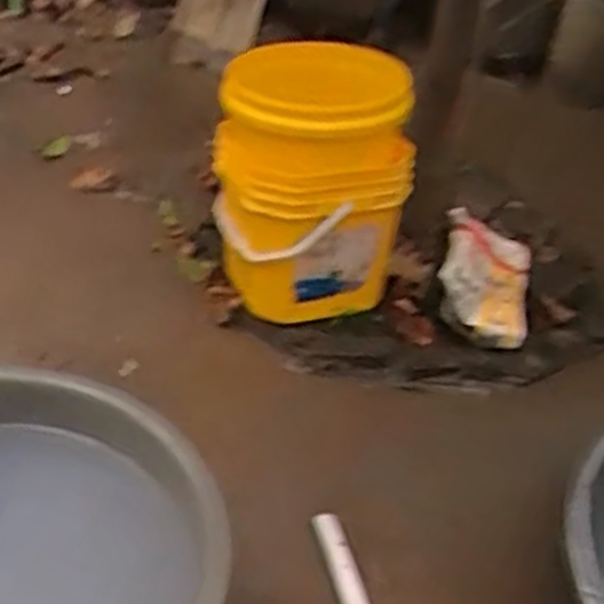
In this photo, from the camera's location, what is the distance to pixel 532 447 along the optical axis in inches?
50.68

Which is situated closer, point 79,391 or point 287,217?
point 79,391

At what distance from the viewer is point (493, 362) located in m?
1.373

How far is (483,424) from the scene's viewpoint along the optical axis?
1.311 m

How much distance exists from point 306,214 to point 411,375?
303mm

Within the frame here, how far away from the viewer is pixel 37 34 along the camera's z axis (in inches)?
83.85

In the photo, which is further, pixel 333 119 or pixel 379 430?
pixel 379 430

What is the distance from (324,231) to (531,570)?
518 millimetres

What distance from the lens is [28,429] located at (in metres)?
0.987

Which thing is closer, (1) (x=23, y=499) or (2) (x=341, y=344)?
(1) (x=23, y=499)

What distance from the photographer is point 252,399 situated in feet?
4.337

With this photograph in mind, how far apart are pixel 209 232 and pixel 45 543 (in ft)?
2.228

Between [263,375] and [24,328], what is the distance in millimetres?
369

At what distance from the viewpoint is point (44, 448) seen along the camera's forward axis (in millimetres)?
981

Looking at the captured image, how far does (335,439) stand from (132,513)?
415mm

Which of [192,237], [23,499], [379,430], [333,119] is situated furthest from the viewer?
[192,237]

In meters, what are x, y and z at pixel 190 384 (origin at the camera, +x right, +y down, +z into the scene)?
(-0.168, 0.125, 1.311)

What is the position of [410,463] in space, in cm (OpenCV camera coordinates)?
(15.5, 23.3, 125.7)

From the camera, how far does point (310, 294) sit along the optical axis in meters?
1.317

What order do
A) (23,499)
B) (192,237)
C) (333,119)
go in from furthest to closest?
(192,237), (333,119), (23,499)

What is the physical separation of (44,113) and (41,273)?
498 mm

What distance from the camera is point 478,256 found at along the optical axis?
1.391 meters

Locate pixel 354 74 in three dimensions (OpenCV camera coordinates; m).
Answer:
(0.072, -0.320, 1.308)
